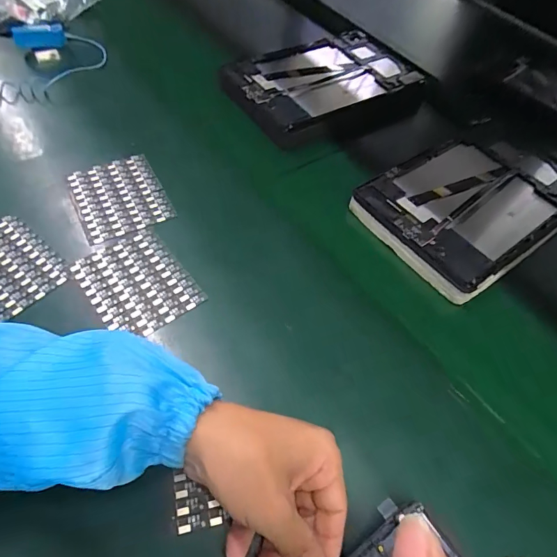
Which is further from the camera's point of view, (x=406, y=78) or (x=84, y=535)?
(x=406, y=78)

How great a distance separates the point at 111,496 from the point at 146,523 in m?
0.031

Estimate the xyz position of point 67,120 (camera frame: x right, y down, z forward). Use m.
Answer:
(-0.243, -0.181, 0.465)

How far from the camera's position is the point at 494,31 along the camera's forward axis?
0.792 m

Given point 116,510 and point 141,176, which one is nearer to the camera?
point 116,510

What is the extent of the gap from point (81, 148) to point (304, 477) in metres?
0.429

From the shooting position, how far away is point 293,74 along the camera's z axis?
1.692 ft

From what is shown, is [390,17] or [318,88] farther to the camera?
[390,17]

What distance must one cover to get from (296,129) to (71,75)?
0.898 ft

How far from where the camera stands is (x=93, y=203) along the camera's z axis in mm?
386

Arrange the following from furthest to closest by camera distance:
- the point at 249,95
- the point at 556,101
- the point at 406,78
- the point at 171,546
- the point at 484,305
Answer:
the point at 556,101 → the point at 406,78 → the point at 249,95 → the point at 484,305 → the point at 171,546

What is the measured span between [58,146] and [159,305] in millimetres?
269

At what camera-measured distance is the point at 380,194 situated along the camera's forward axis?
1.314 ft

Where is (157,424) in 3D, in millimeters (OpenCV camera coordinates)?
(-61, 74, 201)

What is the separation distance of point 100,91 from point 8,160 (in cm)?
13.6

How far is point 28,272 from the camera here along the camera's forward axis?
341 millimetres

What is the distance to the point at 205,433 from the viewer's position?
0.681 feet

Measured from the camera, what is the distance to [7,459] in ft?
0.663

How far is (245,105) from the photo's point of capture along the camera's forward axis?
475 mm

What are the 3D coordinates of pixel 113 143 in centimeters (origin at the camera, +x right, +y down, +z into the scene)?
(-18.8, -15.4, 46.1)

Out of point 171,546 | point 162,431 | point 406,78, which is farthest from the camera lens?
point 406,78

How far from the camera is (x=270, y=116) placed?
1.526 ft

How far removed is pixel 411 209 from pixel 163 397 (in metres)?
0.301
